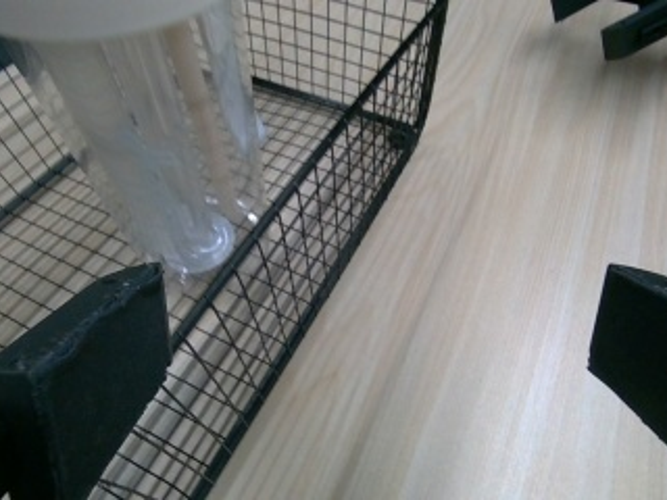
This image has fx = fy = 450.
At what distance from the camera does the pitcher located at x=157, y=146 appear? Answer in centimetres.

Approximately 15.4 centimeters.

Please determine whether the spot at pixel x=559, y=419 is closer to the camera than the spot at pixel x=413, y=176.

Yes.

Camera-to-spot at pixel x=380, y=411 range? Answer in centimetres.

Approximately 21.6 centimeters.

I need to know: is the spot at pixel x=549, y=457 over 10 centimeters from the camera?

Yes.

I want to know how far the spot at pixel x=144, y=417 is from the camera. Answer in centimetres.

Approximately 21.5 centimeters.

